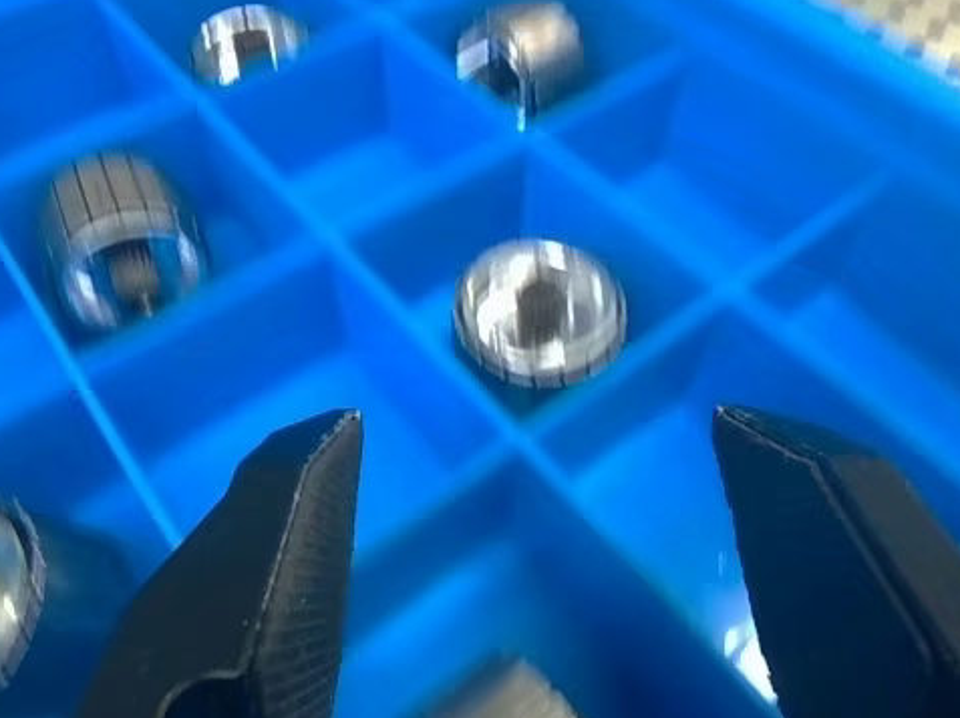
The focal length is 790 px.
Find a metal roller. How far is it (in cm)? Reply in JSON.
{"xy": [125, 248], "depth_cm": 16.4}
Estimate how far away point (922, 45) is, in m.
0.272
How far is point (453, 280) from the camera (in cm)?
18.0
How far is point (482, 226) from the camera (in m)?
0.177
